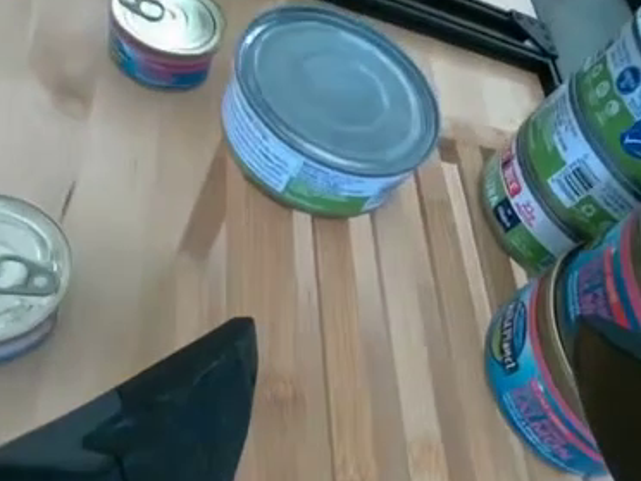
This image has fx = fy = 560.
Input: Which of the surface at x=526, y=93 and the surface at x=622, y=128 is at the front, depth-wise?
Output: the surface at x=622, y=128
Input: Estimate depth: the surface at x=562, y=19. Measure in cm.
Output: around 278.1 cm
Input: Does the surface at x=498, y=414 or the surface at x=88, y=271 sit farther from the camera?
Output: the surface at x=88, y=271
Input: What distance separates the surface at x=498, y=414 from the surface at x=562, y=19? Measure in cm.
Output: around 305.4 cm
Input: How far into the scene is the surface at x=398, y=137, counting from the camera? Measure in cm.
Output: around 21.8 cm
